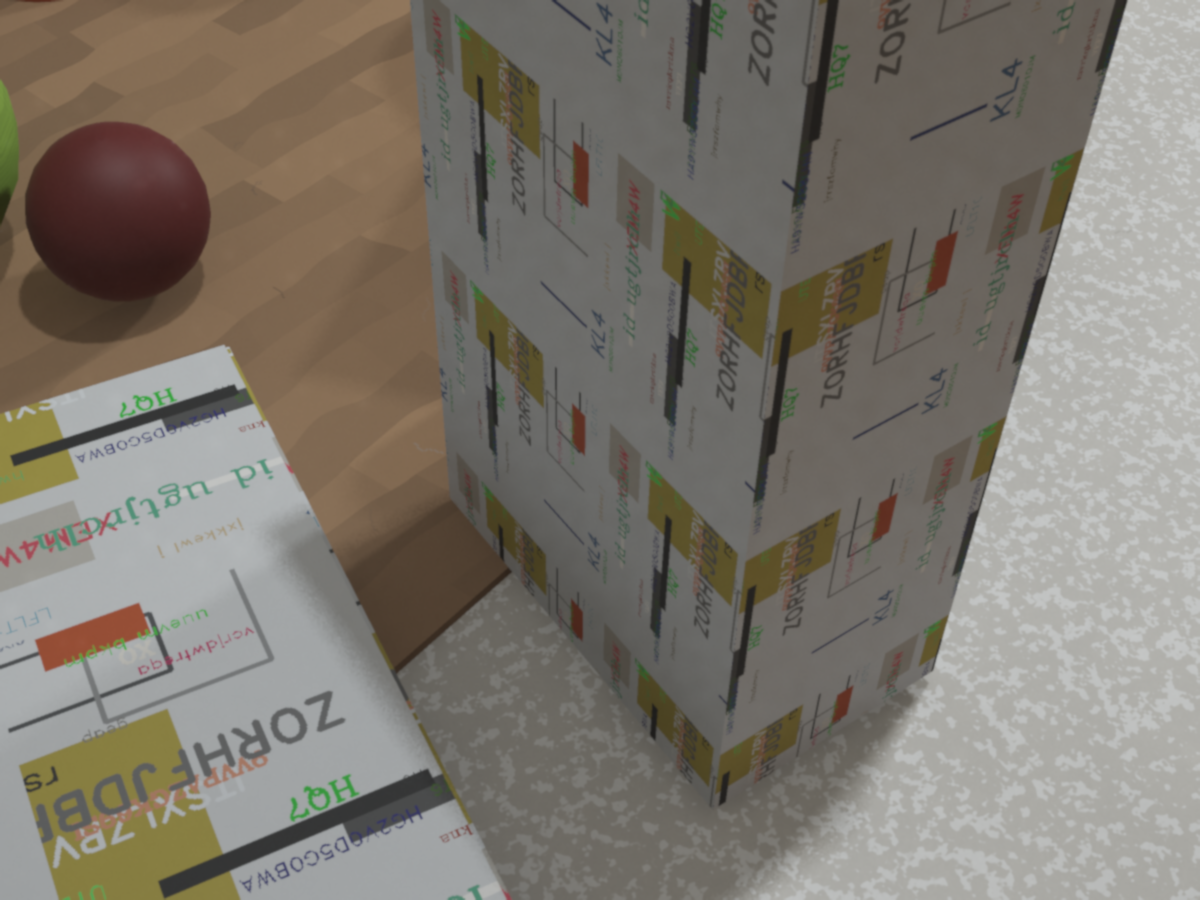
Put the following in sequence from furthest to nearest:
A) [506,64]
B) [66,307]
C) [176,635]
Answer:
[66,307]
[176,635]
[506,64]

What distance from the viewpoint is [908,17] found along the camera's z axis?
0.609ft

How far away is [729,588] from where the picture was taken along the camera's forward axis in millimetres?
254

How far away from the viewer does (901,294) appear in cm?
22.4

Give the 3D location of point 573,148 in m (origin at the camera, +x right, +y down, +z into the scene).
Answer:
(-0.004, -0.046, 0.236)

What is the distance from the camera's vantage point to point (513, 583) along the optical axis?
0.342m

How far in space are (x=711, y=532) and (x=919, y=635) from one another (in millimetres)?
75

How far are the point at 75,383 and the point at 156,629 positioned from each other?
0.097 m

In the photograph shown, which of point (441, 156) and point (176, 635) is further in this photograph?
point (176, 635)

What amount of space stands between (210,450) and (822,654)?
14.2 cm

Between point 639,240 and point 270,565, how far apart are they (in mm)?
126

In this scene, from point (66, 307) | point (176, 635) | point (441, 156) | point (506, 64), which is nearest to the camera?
point (506, 64)

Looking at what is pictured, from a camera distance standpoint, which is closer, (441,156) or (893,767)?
(441,156)

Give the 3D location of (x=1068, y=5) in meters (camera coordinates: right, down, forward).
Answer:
(0.061, -0.058, 0.204)

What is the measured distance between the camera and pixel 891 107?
19.5cm

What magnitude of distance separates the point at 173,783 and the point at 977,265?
16.7cm

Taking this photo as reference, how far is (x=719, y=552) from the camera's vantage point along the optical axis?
0.252m

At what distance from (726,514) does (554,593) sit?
0.283 feet

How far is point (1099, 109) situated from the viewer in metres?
0.470

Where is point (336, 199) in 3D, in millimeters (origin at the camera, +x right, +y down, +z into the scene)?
(-72, -69, 430)

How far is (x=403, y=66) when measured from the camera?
47.5 cm

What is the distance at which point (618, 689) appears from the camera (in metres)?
0.315

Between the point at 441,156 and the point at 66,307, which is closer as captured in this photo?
the point at 441,156
